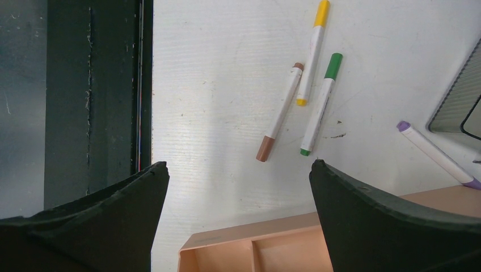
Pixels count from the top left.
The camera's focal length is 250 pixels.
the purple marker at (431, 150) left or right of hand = Right.
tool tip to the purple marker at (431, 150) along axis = 3.2 in.
